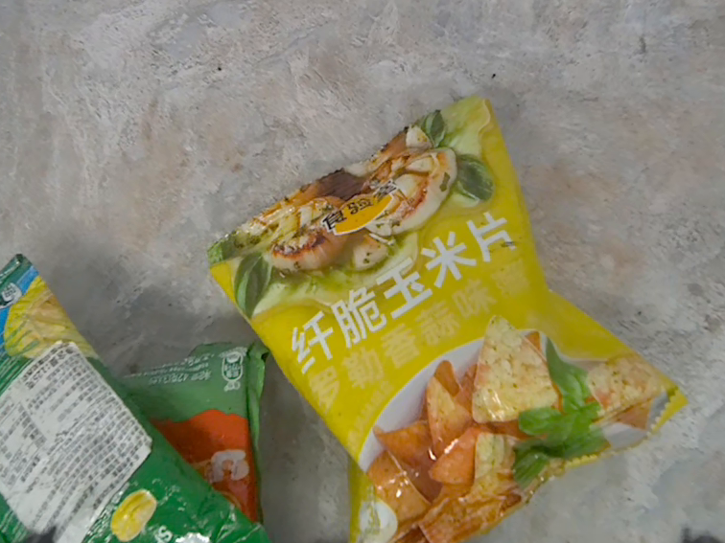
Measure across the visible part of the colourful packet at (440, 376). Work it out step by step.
Real size ≈ 13.4 cm
Endpoints: (316, 182), (522, 503)
Size in pixels = √((522 - 316)² + (503 - 182)²) = 381 px
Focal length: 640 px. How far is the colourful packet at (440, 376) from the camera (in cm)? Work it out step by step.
Distance = focal length · real size / size in pixels = 640 · 13.4 / 381 = 22.5 cm
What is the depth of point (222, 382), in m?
0.238
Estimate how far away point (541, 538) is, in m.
0.238
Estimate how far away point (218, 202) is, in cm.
29.4
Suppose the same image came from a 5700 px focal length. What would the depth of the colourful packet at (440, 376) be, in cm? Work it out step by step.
Distance = focal length · real size / size in pixels = 5700 · 13.4 / 381 = 200.5 cm
